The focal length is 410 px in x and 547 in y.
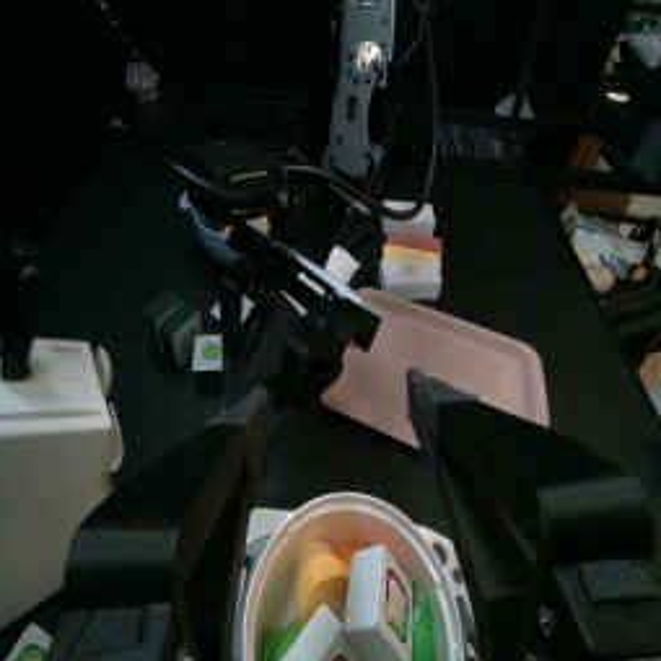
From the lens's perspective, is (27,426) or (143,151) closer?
(27,426)

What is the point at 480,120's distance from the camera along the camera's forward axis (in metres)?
0.794

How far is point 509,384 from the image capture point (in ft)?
1.419

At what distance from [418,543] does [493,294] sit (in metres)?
0.361

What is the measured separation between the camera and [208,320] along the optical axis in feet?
1.532

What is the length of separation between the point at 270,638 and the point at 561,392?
37.0cm

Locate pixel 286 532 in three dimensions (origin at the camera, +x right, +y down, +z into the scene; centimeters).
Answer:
(-2.3, 8.0, 21.2)

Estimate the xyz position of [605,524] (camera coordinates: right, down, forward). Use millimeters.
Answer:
(49, 26, 71)

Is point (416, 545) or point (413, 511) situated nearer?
point (416, 545)

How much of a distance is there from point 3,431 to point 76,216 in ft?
1.448

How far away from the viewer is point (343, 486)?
0.362m

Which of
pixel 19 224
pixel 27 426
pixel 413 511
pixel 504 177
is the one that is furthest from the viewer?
pixel 504 177

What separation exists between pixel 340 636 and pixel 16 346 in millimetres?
192

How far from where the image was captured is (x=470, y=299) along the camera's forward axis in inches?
20.15

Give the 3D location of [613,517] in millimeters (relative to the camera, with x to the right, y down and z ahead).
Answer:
(50, 25, 71)

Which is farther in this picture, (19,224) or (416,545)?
(19,224)

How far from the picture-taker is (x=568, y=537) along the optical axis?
71mm

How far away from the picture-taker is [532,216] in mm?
621

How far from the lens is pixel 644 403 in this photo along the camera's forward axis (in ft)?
1.421

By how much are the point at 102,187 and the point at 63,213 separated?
63 mm

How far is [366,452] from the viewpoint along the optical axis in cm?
38.2

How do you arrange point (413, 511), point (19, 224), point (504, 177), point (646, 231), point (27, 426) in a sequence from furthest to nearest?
point (646, 231), point (504, 177), point (19, 224), point (413, 511), point (27, 426)

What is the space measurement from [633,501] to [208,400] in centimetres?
37.6
